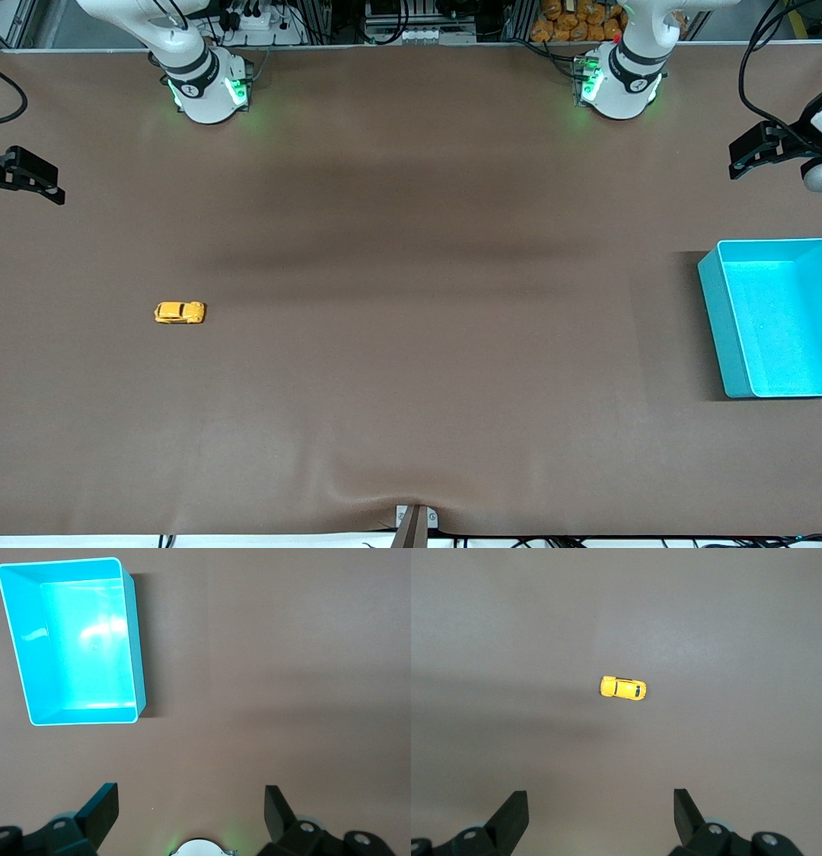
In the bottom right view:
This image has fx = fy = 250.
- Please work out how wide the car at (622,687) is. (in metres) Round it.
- around 0.04 m
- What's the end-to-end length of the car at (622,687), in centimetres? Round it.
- around 11 cm
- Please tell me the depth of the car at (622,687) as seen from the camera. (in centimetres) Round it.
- around 55 cm
